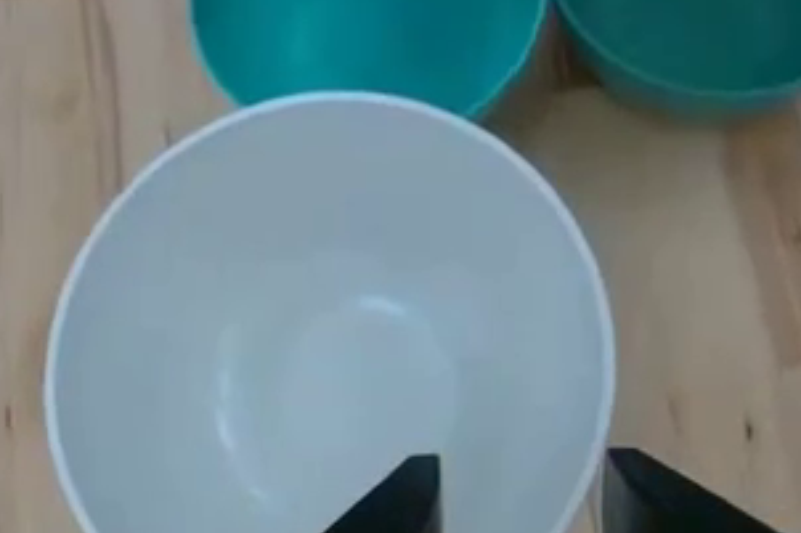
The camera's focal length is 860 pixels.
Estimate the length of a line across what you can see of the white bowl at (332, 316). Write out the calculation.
Actual size ~ 15.3 cm
Opposite edges: (49, 358), (614, 364)
Size in pixels = sqrt((614 - 49)**2 + (364 - 358)**2) = 565 px
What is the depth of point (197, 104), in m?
0.43
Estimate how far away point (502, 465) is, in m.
0.28
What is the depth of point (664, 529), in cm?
8.2
